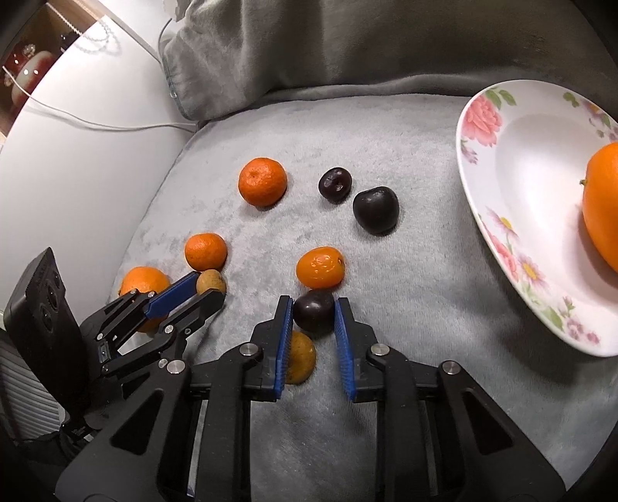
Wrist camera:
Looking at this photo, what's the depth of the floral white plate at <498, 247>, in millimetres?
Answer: Around 72 millimetres.
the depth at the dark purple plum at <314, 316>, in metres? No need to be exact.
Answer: Roughly 0.12 metres.
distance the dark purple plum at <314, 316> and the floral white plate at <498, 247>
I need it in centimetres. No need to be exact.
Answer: ~9 centimetres
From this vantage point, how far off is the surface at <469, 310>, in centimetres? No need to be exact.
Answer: 9 centimetres, roughly.
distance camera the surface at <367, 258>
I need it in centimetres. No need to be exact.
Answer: The depth is 13 centimetres.
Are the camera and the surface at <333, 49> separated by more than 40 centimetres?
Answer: Nope
